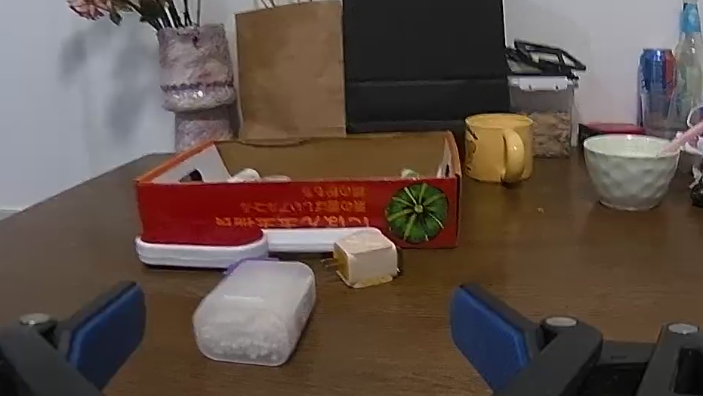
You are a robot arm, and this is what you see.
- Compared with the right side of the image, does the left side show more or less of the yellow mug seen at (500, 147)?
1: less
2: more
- 1
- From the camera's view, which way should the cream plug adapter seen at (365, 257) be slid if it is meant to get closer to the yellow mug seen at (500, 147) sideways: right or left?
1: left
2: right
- 2
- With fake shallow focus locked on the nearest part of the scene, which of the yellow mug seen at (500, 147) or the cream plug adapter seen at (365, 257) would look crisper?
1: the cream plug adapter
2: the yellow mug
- 1
